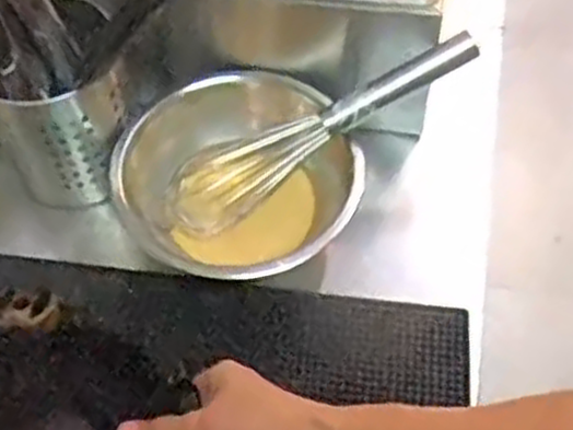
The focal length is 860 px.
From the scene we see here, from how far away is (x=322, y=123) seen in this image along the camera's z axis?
2.172 ft

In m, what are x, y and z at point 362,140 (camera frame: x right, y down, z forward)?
(0.069, -0.068, 0.785)

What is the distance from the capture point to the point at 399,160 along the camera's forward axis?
0.794m

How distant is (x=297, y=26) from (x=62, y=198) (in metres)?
0.273

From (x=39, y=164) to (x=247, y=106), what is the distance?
7.09 inches

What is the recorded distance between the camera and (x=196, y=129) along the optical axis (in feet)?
2.363

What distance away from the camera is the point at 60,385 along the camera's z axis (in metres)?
0.566

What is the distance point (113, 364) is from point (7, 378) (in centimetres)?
7.3

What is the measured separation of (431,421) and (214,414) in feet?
0.389

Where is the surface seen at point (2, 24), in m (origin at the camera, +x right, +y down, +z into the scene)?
(-0.209, -0.140, 0.615)

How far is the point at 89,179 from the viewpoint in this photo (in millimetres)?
703

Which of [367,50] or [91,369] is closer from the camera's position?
[91,369]

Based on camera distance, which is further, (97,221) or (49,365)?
(97,221)

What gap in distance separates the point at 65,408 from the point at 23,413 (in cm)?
2.8

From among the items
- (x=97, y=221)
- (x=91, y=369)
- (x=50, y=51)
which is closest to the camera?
(x=91, y=369)

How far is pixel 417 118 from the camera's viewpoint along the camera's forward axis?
75.5cm

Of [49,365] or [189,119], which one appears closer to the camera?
[49,365]

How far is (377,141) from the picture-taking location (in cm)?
78.2

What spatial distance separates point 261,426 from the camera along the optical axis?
474 mm

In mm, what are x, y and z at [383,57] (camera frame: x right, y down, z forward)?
(79, -128, 697)

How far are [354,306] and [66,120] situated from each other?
0.885ft

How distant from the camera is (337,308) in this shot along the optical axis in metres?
0.689

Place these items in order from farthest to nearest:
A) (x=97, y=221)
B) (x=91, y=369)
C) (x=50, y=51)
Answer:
(x=97, y=221) > (x=50, y=51) > (x=91, y=369)
